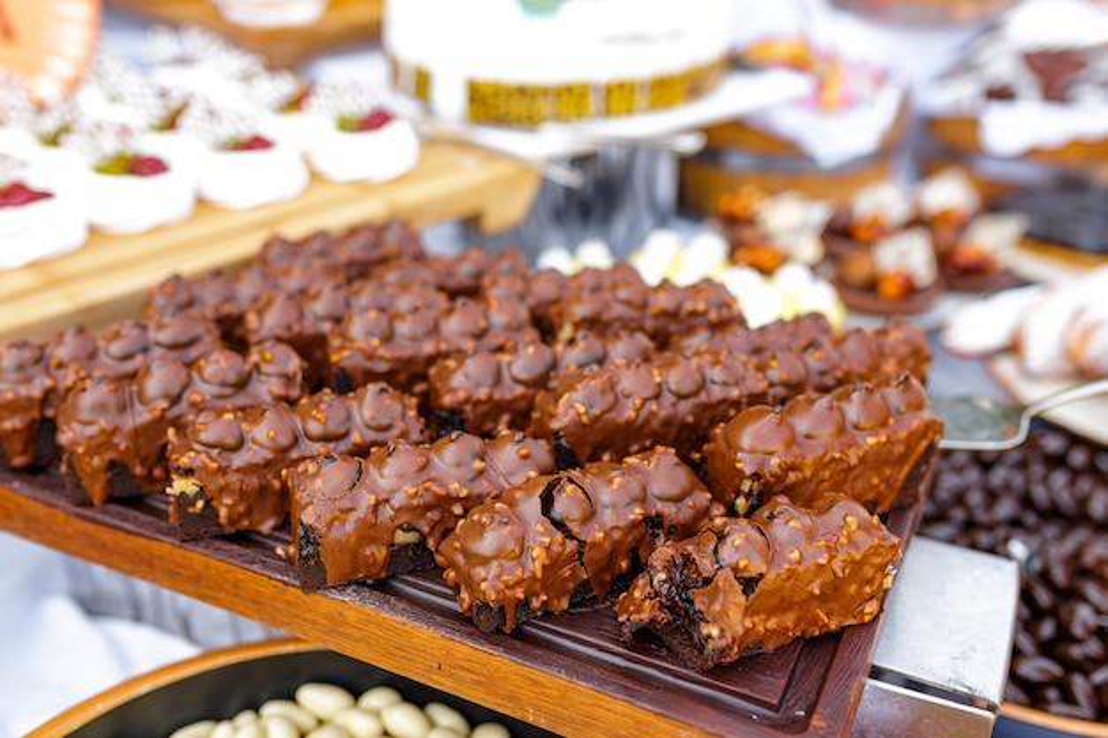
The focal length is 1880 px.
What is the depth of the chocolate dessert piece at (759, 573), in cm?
57.4
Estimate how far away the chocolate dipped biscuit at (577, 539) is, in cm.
58.9
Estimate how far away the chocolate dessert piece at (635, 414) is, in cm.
64.3
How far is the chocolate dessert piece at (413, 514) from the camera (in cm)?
59.8
